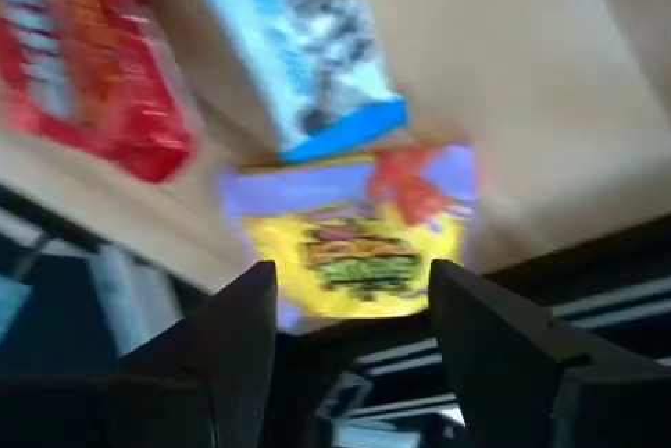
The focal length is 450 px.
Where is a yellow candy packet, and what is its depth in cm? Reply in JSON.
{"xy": [353, 217], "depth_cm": 13.3}
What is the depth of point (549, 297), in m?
0.148
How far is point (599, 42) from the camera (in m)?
0.096
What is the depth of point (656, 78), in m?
0.100
